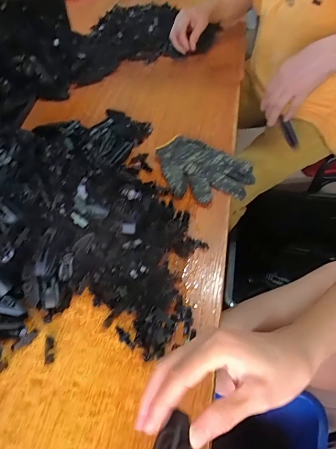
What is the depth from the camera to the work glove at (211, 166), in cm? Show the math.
Edge pixels: (155, 153), (246, 195)
True size across the line of sight ~ 17.0 cm
Apparent size = sqrt((246 - 155)**2 + (195 - 153)**2) = 100 px
Focal length ~ 330 px
Depth = focal length * true size / apparent size = 330 * 17.0 / 100 = 56.1 cm
